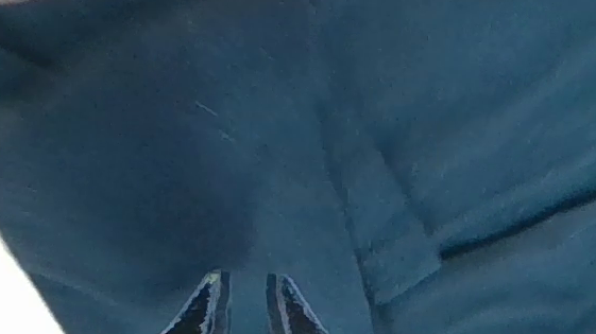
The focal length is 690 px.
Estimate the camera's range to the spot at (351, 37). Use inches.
Estimated at 6.6 inches.

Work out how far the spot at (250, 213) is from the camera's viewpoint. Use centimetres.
Looks like 17.0 centimetres.

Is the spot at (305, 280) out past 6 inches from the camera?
yes

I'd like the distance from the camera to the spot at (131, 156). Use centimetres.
Its depth is about 15.2 centimetres.

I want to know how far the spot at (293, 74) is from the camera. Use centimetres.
Maybe 16.1 centimetres.

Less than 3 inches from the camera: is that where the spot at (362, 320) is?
no

